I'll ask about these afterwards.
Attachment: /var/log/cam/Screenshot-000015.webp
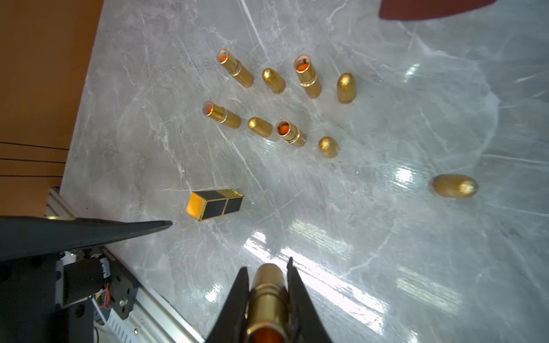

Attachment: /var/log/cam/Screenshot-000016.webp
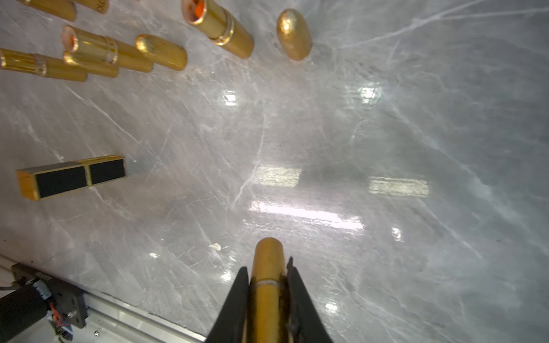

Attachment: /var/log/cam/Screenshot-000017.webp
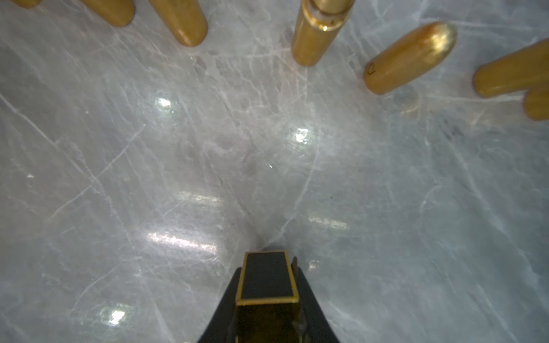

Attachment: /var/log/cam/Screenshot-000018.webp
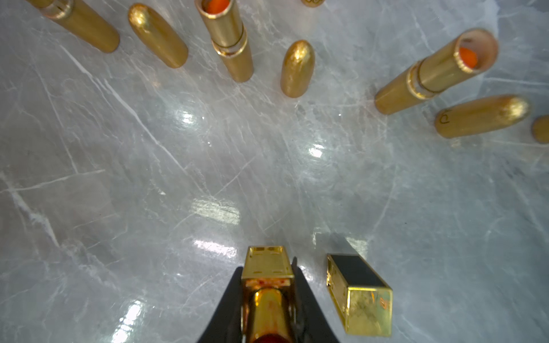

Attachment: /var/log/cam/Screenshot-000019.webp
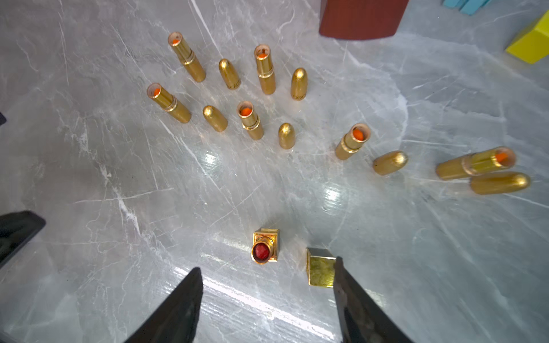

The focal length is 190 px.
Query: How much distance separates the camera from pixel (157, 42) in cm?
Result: approximately 28.3 centimetres
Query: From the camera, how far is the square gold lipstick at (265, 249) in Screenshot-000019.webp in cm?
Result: approximately 16.1 centimetres
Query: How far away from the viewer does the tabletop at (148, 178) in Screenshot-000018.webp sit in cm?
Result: approximately 13.9 centimetres
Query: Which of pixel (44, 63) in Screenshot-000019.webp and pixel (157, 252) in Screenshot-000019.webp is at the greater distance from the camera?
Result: pixel (44, 63) in Screenshot-000019.webp
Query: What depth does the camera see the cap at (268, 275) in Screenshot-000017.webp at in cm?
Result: approximately 8.2 centimetres
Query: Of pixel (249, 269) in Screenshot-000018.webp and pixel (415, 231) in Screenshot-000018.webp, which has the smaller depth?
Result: pixel (249, 269) in Screenshot-000018.webp
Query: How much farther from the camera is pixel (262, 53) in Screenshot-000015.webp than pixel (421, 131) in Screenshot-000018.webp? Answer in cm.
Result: 13.6 centimetres
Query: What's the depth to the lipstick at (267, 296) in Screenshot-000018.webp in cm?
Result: approximately 7.2 centimetres
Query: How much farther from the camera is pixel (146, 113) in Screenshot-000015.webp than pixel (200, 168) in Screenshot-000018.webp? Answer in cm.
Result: 22.7 centimetres
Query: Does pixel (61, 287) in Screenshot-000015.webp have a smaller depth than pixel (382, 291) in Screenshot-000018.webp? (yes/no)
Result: no
